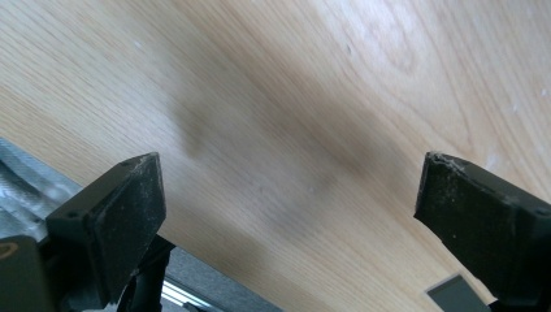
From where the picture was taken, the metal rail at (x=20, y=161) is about 11 centimetres away.
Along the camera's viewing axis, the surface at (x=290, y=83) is 10 centimetres out.
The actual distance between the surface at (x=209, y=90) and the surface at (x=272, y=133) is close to 3 centimetres.
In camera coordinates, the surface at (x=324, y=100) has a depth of 10 centimetres.
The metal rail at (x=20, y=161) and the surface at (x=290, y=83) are 11 centimetres apart.
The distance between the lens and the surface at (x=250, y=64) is 10 centimetres.
